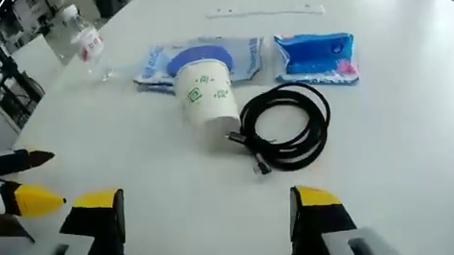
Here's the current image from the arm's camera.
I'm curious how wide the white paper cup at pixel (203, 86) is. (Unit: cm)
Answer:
5.6 centimetres
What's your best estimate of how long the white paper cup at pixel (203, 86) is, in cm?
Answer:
10.2 centimetres
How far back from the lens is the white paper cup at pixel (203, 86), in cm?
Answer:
21.4 centimetres
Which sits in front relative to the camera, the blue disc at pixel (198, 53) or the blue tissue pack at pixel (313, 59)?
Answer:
the blue tissue pack
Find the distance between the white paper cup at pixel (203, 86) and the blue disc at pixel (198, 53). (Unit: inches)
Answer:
5.4 inches
